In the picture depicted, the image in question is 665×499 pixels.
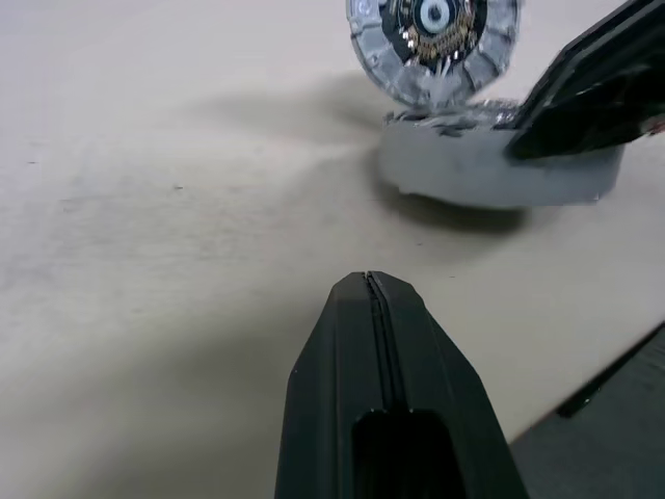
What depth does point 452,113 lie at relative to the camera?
152 mm

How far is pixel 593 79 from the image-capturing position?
0.111 m

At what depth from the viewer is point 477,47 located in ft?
0.544

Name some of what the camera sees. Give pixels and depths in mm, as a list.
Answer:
- lid (430,43): 166 mm
- motor housing (479,173): 129 mm

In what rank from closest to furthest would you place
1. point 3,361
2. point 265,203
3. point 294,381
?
point 294,381, point 3,361, point 265,203

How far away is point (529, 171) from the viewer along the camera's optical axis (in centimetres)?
12.6

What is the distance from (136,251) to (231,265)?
32 millimetres

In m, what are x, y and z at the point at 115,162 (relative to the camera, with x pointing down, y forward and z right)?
(-0.035, 0.161, -0.086)

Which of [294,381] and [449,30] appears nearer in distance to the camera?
[294,381]

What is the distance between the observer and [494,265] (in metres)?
0.145

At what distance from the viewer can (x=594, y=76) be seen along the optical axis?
11.1 centimetres

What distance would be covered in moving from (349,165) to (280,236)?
0.162ft

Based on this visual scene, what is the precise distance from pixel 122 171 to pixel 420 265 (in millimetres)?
119

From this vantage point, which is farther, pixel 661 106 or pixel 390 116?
pixel 390 116

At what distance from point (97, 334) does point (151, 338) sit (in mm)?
15

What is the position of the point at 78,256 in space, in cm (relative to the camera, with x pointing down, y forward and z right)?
(0.2, 13.0, -8.1)

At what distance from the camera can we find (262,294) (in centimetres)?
12.8

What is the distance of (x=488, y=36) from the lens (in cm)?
16.4
